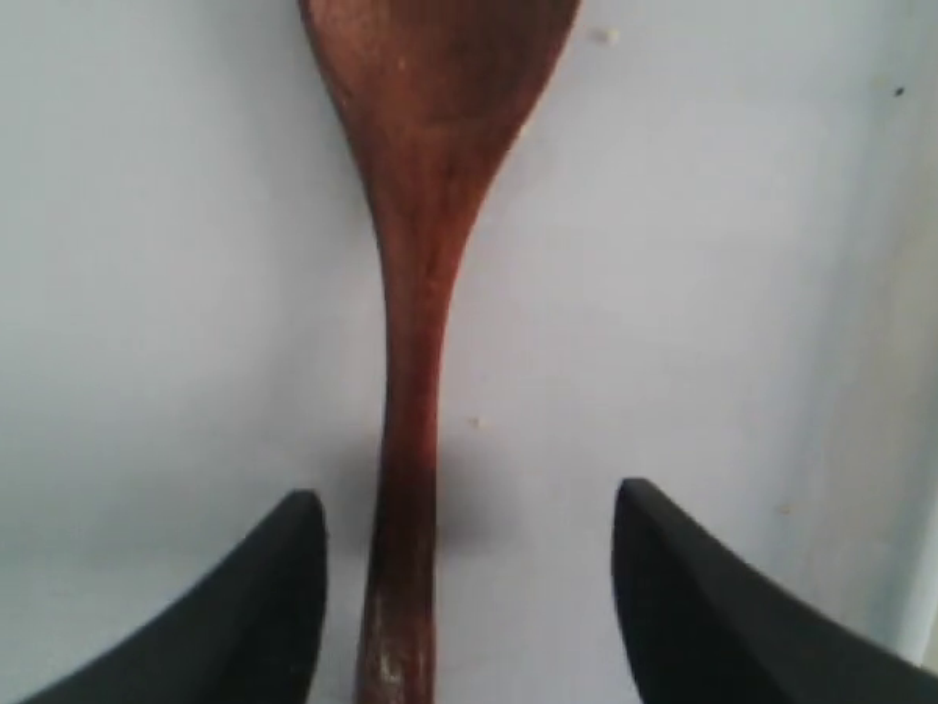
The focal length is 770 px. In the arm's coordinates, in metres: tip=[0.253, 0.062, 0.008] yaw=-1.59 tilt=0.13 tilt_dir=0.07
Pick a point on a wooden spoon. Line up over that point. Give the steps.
Wooden spoon: pixel (436, 82)
Going straight down, the gripper lands at: (464, 502)
Error right in the picture: about -0.004 m
Error up in the picture: about 0.069 m
Picture right, in the arm's axes = (cos(yaw), sin(yaw)) = (cos(-1.59), sin(-1.59)) = (-0.019, -1.000)
Picture up, in the arm's axes = (-sin(yaw), cos(yaw)) = (1.000, -0.019)
Move = error right * picture right + error up * picture up = -0.004 * (-0.019, -1.000) + 0.069 * (1.000, -0.019) = (0.069, 0.003) m
Goal = tip + move = (0.253, 0.062) + (0.069, 0.003) = (0.322, 0.065) m
Length of the move = sqrt(0.069^2 + 0.003^2) = 0.069 m
Already lined up (within 0.02 m)? 0.069 >= 0.02, so no
